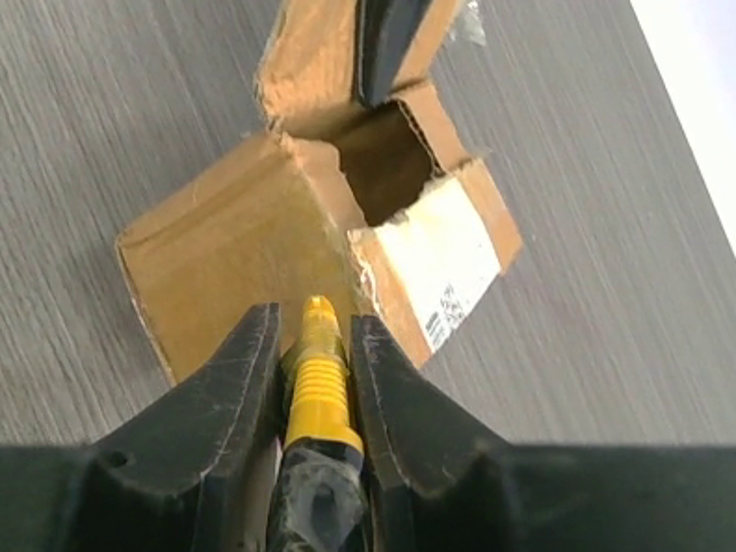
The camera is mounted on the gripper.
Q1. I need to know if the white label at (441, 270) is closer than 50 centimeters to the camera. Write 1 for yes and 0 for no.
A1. 1

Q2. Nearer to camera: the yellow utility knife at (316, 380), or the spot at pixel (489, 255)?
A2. yellow utility knife at (316, 380)

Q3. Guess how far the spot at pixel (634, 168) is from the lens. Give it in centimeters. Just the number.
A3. 59.1

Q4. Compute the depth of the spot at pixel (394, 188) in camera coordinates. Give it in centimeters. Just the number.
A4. 27.0

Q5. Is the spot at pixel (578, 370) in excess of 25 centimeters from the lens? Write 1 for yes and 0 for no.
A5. 1

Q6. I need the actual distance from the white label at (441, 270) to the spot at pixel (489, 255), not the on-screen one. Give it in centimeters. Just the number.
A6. 4.2

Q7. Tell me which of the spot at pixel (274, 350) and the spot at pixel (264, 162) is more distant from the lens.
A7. spot at pixel (264, 162)

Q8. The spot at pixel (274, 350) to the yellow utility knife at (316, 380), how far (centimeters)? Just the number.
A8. 1.2

